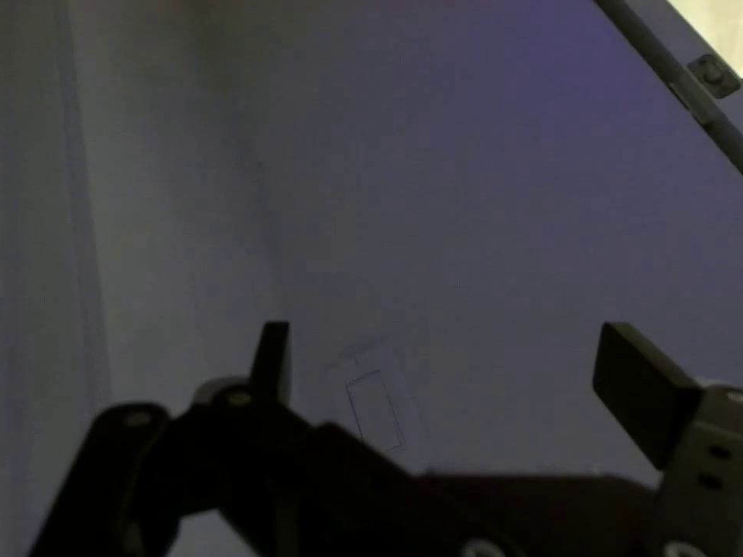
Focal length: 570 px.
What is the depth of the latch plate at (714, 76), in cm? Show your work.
True size ≈ 5.1 cm
Edges: (700, 57), (731, 93)
Size in the image = √((731 − 700)² + (93 − 57)²) = 48 px
Distance = focal length × true size ÷ size in the image = 570 × 5.1 ÷ 48 = 60.6 cm
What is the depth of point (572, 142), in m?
0.450
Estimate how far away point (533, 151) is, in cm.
46.4
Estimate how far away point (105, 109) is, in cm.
43.5
